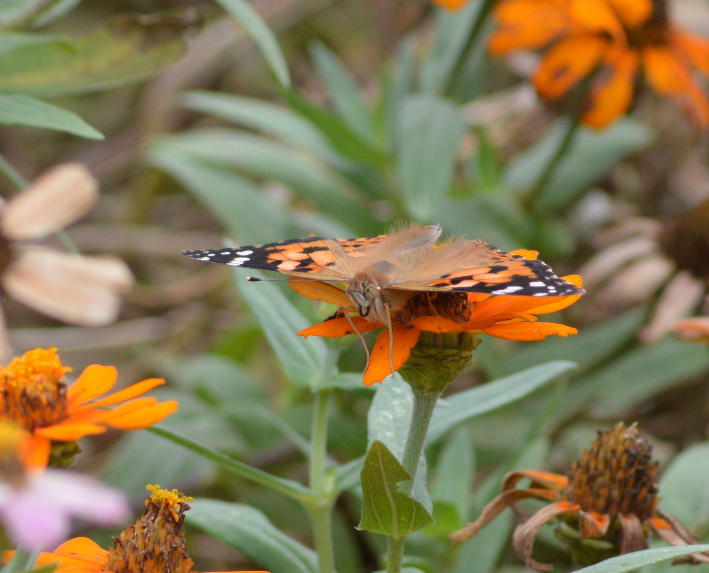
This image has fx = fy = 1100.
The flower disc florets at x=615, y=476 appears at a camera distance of 16.0 cm.
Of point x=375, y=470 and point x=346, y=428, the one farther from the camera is point x=346, y=428.
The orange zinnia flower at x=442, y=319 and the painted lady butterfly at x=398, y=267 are 2.7 cm apart.
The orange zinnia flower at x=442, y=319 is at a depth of 13.8 cm.
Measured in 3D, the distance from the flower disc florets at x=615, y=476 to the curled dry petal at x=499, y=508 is 1.8 cm.
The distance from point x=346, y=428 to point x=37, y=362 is 11.2 cm.
